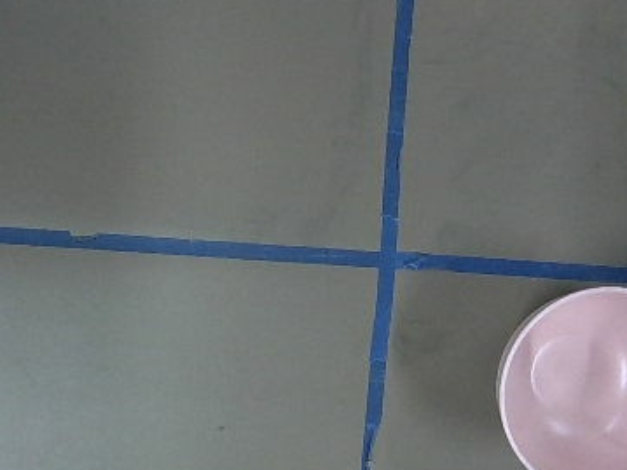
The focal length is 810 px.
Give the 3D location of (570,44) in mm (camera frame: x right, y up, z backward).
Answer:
(151, 112, -486)

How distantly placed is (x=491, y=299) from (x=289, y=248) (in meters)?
0.127

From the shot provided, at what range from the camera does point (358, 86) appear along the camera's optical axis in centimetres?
48.0

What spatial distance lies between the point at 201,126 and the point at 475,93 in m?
0.162

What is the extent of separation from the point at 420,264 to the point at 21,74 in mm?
257

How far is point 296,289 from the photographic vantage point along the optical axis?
0.484 meters

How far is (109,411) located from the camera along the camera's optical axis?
1.577 ft

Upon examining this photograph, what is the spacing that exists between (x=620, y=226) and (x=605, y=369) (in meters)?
0.088

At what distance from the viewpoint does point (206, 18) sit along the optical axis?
0.474 meters

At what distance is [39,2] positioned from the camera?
468 mm

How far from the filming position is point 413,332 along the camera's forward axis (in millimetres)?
489

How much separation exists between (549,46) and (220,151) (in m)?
0.203

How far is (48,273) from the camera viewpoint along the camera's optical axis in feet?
1.558

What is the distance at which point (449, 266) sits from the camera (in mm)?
489

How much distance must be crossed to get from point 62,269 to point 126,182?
0.064 metres

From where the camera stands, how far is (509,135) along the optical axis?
1.596ft

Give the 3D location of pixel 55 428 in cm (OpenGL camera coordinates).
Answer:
(-15.5, -11.6, -48.0)

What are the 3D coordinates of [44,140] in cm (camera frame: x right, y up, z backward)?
(-15.6, 5.4, -47.2)
